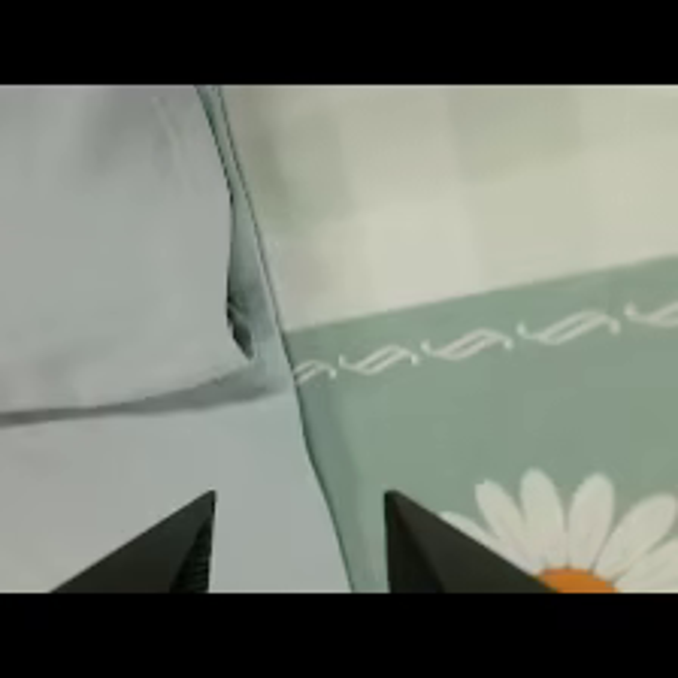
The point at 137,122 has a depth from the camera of 11.6 in.
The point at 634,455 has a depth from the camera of 10.1 in.
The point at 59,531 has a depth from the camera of 15.5 in.
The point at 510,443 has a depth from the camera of 10.8 in.
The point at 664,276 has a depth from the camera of 9.2 in.
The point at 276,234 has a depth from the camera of 11.2 in.
